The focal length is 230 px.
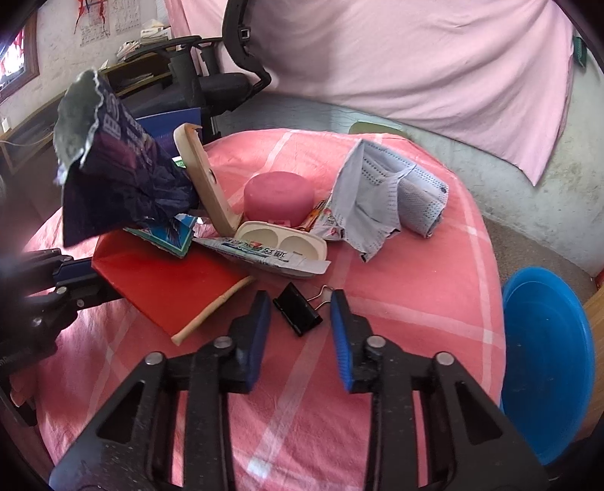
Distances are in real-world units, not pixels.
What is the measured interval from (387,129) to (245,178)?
794 millimetres

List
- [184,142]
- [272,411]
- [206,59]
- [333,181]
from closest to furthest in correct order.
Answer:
[272,411] → [184,142] → [333,181] → [206,59]

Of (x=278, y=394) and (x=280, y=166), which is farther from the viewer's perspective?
(x=280, y=166)

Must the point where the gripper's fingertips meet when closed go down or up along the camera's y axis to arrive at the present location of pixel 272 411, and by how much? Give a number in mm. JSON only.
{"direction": "down", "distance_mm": 37}

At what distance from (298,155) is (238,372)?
0.214 metres

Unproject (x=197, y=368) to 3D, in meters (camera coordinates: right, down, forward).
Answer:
(-0.032, 0.040, 0.060)

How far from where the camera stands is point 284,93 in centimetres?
88.7

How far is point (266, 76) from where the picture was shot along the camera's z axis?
2.274 feet

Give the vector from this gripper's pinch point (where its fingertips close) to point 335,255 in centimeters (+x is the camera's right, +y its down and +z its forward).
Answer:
(2.1, -2.8, 1.2)

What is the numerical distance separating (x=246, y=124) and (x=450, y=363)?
1.302m

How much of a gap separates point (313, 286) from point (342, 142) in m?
0.187

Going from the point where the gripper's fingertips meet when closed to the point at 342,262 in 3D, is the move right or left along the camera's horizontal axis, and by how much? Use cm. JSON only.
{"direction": "right", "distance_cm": 2.5}

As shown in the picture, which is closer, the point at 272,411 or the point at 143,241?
the point at 272,411

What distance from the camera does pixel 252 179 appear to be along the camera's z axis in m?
0.178

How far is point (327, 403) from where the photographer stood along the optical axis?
0.082 metres

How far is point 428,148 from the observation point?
829 millimetres

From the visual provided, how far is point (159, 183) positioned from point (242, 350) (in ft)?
0.258

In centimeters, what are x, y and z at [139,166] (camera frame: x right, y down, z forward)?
(-6.0, -2.8, 7.0)

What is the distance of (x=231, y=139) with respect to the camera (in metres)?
0.282

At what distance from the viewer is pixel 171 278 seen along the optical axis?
0.097 m

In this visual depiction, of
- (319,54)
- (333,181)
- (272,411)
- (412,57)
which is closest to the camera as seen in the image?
(272,411)

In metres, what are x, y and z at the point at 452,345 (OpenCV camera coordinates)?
(0.082, 0.056, 0.094)

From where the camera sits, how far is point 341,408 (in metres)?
0.080

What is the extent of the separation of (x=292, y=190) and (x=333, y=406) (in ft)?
0.466

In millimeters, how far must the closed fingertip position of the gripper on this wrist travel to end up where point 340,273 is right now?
29

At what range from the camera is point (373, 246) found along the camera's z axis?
123mm

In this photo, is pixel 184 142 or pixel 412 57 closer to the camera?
pixel 184 142
